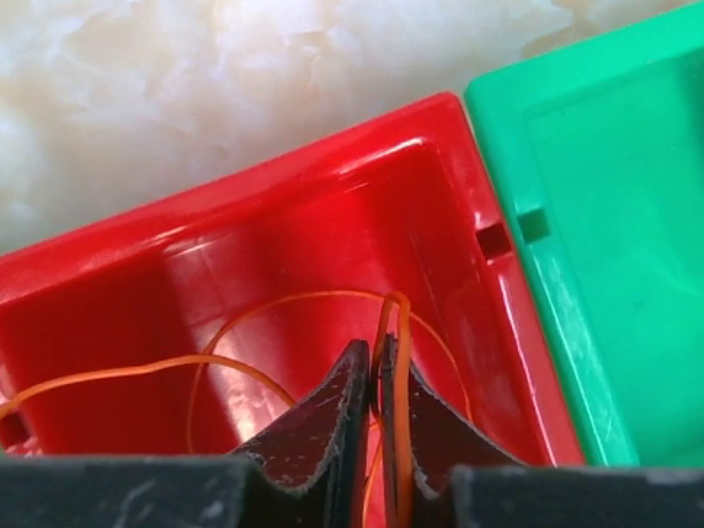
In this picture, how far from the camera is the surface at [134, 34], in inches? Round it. 8 inches
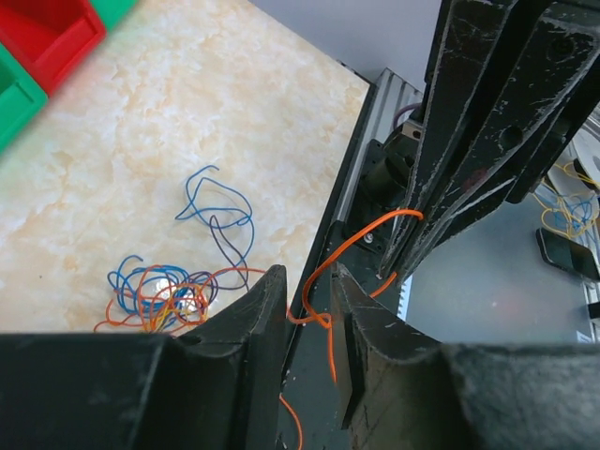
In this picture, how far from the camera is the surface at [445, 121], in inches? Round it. 6 inches
